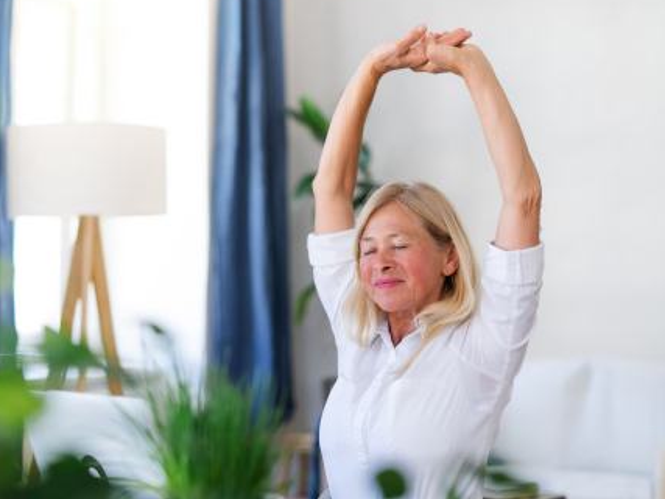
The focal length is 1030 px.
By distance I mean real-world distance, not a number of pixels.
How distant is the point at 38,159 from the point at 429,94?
7.81 feet

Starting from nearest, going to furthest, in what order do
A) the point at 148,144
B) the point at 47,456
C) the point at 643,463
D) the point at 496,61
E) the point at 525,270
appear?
the point at 47,456 → the point at 525,270 → the point at 148,144 → the point at 643,463 → the point at 496,61

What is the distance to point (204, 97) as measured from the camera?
4.76m

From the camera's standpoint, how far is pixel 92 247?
3.72m

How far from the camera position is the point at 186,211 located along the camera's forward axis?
4.77 metres

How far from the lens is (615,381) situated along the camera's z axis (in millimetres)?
4281

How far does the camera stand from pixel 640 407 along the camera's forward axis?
4179mm

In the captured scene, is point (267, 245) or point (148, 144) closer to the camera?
point (148, 144)

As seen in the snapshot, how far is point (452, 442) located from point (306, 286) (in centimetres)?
366

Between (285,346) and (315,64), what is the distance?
1.50m

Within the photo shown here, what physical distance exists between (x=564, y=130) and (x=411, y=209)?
3.02 metres

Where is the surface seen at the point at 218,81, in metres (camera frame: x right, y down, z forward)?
(-0.53, -0.79, 4.80)

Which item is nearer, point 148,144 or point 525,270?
point 525,270

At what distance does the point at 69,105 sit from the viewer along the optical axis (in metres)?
4.45

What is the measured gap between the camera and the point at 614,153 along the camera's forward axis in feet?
15.6

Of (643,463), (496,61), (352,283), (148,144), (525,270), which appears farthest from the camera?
(496,61)

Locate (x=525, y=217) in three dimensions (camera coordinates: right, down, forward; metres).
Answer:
(0.32, -0.05, 1.72)

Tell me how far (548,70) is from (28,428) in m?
4.89

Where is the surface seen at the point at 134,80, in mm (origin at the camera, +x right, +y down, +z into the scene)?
(-893, -763, 4596)

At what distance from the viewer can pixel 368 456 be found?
5.73ft

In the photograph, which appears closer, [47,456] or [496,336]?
[47,456]

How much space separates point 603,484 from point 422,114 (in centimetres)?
208

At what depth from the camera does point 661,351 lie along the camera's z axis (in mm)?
4672
